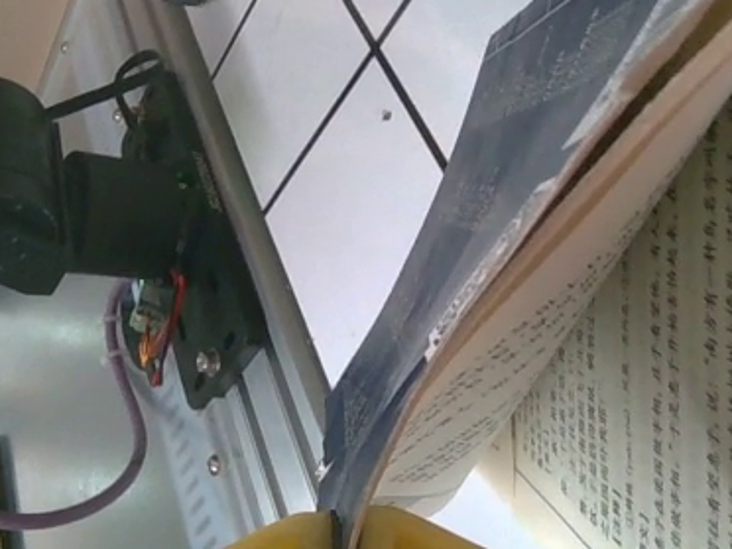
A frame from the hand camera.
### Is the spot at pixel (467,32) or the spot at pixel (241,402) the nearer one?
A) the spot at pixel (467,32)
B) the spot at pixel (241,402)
A) the spot at pixel (467,32)

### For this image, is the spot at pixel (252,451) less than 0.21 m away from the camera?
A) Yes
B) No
B) No

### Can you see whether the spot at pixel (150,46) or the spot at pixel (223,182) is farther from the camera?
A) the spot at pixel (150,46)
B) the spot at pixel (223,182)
A) the spot at pixel (150,46)

